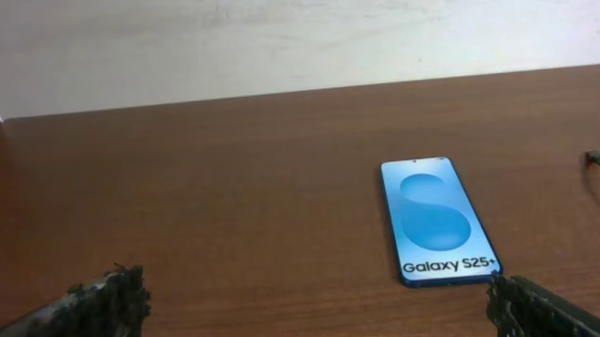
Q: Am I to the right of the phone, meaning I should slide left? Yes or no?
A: No.
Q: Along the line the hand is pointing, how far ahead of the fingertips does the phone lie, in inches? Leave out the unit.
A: 6.7
